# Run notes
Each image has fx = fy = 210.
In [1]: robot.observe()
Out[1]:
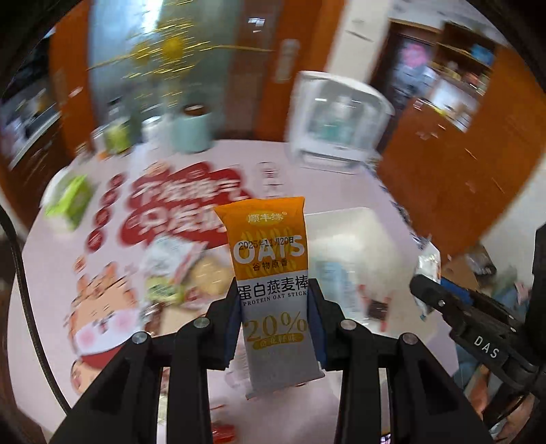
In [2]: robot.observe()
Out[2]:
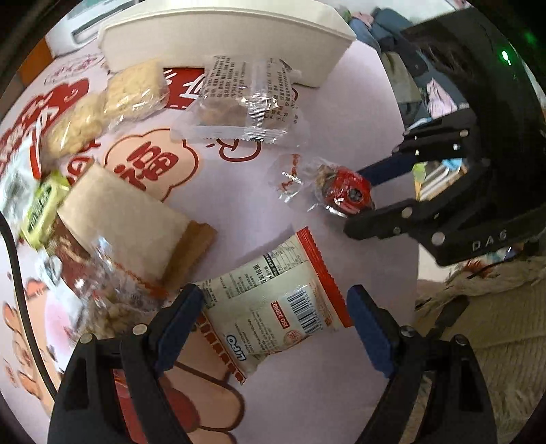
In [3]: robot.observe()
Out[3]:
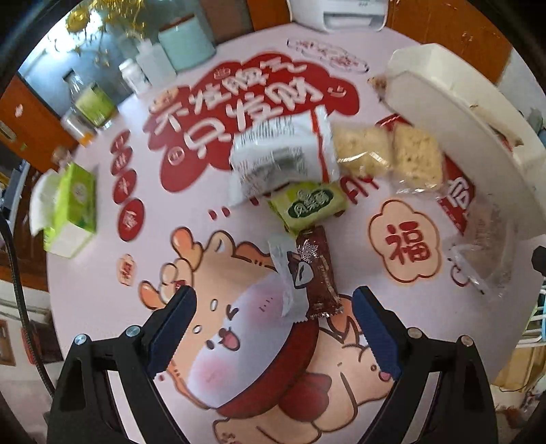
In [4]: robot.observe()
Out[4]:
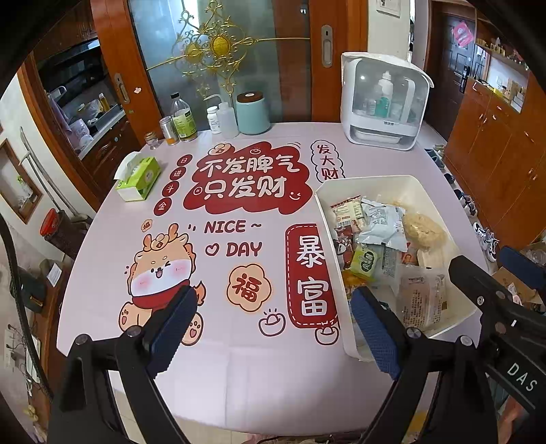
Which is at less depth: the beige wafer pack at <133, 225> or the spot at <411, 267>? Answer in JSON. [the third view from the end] {"result": "beige wafer pack at <133, 225>"}
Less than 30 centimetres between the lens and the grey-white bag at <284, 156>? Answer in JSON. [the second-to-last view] {"result": true}
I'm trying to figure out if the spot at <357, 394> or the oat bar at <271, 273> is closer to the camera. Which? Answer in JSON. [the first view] {"result": "spot at <357, 394>"}
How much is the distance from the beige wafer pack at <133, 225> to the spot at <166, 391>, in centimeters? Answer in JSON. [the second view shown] {"result_cm": 11.1}
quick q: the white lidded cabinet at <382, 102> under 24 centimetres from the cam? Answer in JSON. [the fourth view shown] {"result": false}
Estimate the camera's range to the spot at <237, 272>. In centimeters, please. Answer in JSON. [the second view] {"result_cm": 12.0}
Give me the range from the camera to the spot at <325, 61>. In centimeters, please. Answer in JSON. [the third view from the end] {"result_cm": 18.3}
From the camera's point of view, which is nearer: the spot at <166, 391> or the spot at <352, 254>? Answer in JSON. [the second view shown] {"result": "spot at <166, 391>"}
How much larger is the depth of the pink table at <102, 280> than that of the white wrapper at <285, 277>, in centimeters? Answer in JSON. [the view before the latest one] {"result_cm": 4.2}
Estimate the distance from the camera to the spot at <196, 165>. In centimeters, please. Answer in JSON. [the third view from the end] {"result_cm": 14.1}
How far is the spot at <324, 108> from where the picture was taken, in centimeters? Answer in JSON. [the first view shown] {"result_cm": 48.9}
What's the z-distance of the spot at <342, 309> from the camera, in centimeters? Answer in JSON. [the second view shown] {"result_cm": 12.3}
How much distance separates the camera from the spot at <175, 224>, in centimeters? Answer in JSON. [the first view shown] {"result_cm": 41.5}
